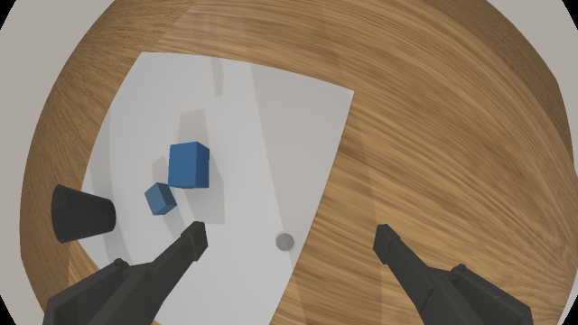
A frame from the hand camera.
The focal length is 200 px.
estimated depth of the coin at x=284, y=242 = 0.202 m
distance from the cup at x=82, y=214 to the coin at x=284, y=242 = 0.270 m
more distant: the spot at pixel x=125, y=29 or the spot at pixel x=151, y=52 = the spot at pixel x=125, y=29
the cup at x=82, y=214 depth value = 0.149 m
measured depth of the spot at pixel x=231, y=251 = 0.204 m
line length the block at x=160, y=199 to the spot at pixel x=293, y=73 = 0.230 m
